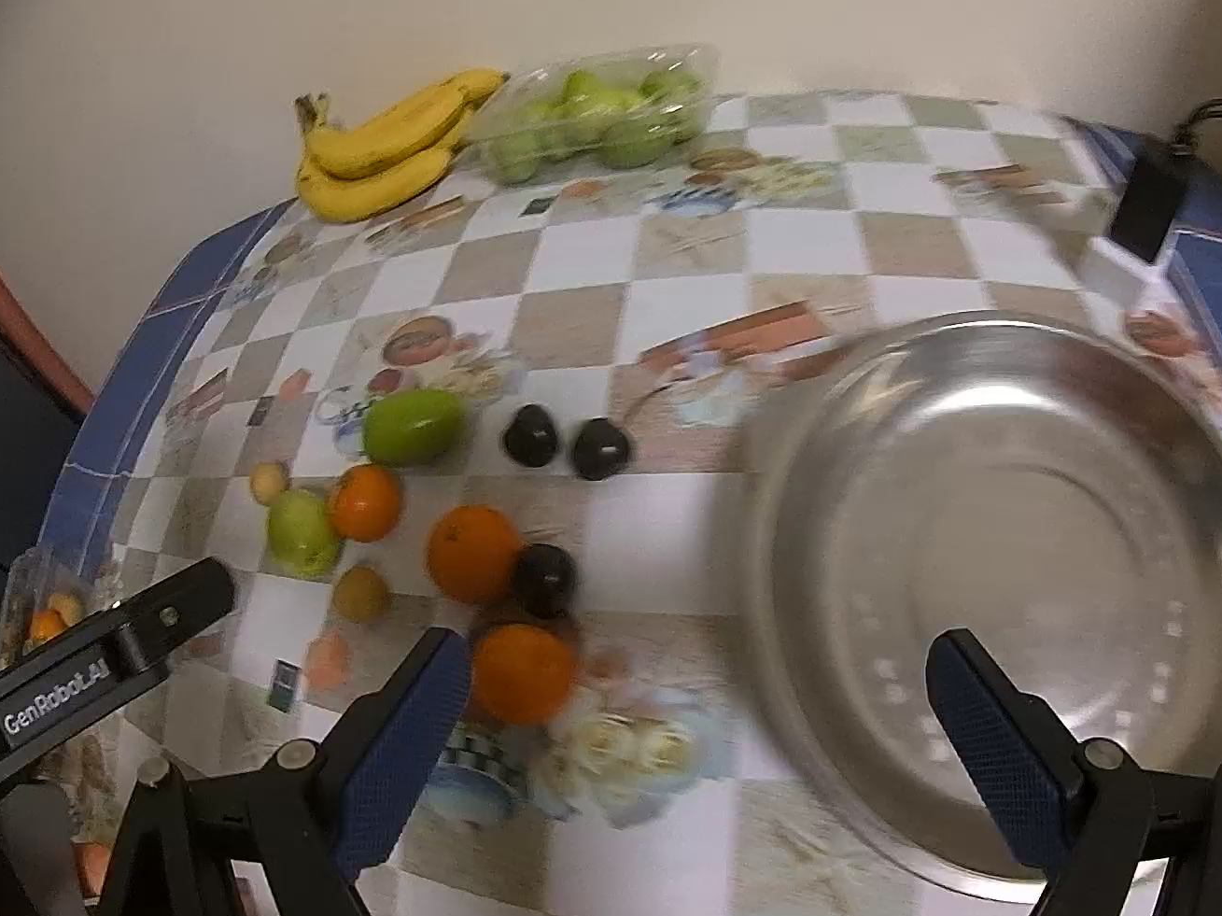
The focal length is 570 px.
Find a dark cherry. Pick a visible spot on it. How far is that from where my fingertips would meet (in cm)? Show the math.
Where the fingertips would meet: pixel (699, 631), depth ≈ 12.9 cm
Dark cherry: pixel (528, 441), depth ≈ 24.0 cm
Forward = object depth - fingertip depth = 24.0 - 12.9 = 11.1 cm
Right of the fingertips ≈ -7.3 cm
Down from the fingertips ≈ -5.1 cm
Distance = sqrt(forward^2 + right^2 + down^2) = sqrt(11.1^2 + (-7.3)^2 + (-5.1)^2) = 14.2 cm
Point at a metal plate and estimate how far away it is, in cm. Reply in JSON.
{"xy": [995, 474], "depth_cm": 22.1}
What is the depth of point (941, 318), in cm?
22.5
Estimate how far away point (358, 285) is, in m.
0.355
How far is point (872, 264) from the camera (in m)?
0.291
